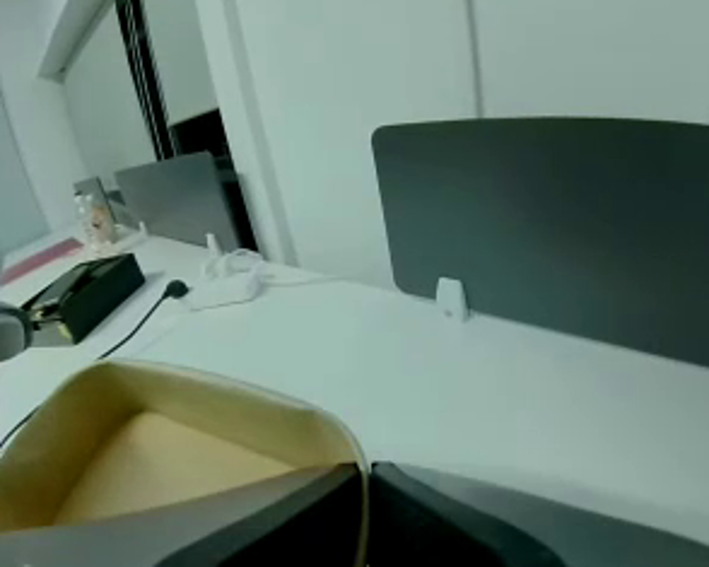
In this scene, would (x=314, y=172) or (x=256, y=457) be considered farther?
(x=314, y=172)

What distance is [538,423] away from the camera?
31.6 centimetres

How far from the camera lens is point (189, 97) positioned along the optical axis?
113.8 centimetres

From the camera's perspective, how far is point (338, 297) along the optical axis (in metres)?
0.592

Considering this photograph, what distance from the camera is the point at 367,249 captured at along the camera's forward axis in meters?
0.695

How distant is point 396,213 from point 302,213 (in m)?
0.347

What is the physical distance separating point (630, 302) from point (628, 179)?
13.1 centimetres

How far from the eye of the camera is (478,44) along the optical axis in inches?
15.93

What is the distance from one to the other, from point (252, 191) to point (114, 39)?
1225 millimetres

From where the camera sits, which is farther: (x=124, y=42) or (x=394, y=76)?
(x=124, y=42)

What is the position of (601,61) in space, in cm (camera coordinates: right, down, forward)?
(27.7, -25.2, 32.6)

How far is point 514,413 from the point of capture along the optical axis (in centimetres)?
33.2

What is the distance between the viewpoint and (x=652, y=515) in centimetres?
20.8

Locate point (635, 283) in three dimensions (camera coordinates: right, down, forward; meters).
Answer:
(0.284, -0.001, 0.313)

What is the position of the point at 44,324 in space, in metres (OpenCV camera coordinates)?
(-0.615, 0.079, 0.596)

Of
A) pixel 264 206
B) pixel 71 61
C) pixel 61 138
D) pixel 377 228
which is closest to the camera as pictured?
pixel 377 228

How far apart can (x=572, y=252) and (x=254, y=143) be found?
63.7 cm

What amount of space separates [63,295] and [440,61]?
0.789 m

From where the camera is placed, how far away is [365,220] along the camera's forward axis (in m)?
0.665

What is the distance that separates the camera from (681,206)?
0.827 ft

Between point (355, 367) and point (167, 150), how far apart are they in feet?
4.499

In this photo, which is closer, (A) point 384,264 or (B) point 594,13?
(B) point 594,13

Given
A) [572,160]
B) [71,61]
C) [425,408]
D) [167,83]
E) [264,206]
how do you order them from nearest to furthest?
[572,160], [425,408], [264,206], [167,83], [71,61]
